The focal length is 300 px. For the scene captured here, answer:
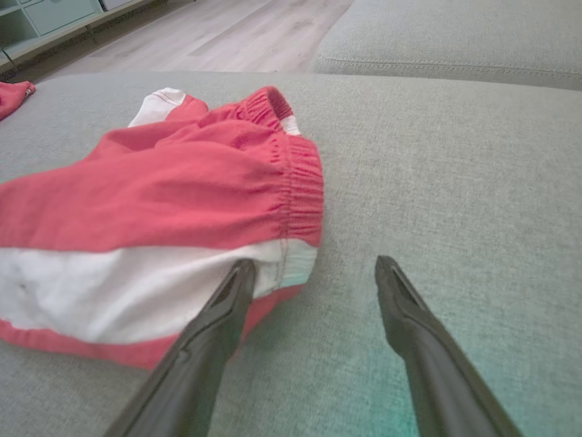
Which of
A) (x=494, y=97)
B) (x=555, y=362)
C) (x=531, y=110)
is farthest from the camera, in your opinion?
(x=494, y=97)

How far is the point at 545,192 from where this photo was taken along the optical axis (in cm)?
16.1

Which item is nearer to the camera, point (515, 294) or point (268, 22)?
point (515, 294)

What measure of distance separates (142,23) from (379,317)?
2.866 m

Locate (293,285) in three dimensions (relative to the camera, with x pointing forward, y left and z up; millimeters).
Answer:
(116, -1, -26)

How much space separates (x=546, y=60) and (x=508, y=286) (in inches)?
16.55

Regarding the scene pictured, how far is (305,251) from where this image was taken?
0.374 feet

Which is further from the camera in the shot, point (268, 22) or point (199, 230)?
point (268, 22)

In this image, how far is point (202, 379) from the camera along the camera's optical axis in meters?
0.066

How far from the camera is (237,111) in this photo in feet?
0.598

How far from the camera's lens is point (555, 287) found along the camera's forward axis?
123mm

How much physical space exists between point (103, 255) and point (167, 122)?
10.6cm

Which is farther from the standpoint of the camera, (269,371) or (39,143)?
(39,143)

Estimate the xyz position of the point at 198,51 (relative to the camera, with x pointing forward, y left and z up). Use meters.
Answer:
(1.692, 0.493, 0.890)

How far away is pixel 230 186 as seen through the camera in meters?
0.109

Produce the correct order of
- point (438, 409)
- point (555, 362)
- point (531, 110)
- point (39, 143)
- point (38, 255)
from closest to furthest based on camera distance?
point (438, 409)
point (555, 362)
point (38, 255)
point (531, 110)
point (39, 143)

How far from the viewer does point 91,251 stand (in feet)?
0.360

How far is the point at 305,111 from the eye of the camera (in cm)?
26.1

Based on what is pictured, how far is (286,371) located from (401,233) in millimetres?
89

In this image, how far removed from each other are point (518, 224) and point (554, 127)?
11.6 cm

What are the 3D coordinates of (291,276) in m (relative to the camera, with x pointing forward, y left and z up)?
(0.114, 0.000, -0.022)

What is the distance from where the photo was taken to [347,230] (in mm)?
162

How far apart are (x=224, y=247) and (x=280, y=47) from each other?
170.4 centimetres
